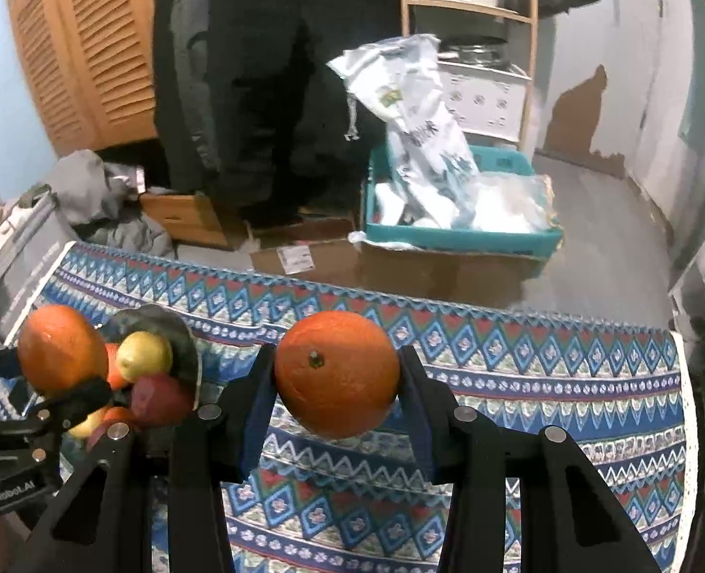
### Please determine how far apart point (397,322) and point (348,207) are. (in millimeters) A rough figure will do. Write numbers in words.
Five hundred fifty-six millimetres.

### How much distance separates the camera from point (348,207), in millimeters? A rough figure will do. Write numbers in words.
Eight hundred thirty-five millimetres.

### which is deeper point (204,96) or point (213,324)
Point (204,96).

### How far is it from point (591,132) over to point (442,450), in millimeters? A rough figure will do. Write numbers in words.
One thousand seven hundred ninety-three millimetres.

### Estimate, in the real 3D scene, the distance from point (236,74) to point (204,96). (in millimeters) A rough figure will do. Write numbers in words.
One hundred three millimetres.

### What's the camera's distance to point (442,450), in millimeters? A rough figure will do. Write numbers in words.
Sixty-six millimetres.

